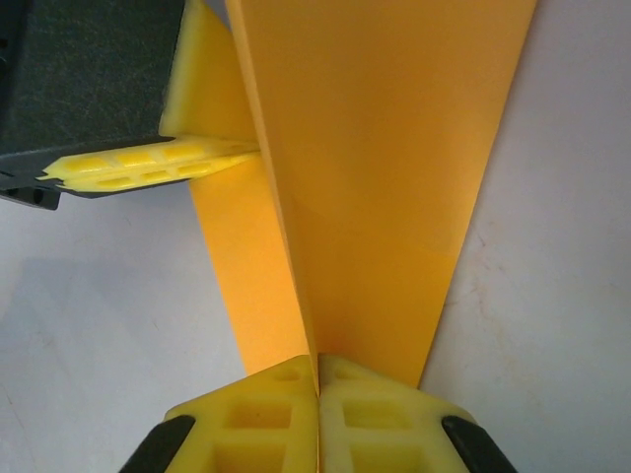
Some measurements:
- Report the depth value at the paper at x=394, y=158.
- 0.085 meters
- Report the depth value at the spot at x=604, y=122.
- 0.070 meters
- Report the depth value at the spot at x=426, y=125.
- 0.083 meters
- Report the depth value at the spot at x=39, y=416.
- 0.199 meters
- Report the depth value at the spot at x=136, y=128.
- 0.083 meters
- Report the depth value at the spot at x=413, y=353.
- 0.084 meters
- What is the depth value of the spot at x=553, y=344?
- 0.070 meters
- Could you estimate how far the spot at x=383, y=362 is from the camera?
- 0.087 meters
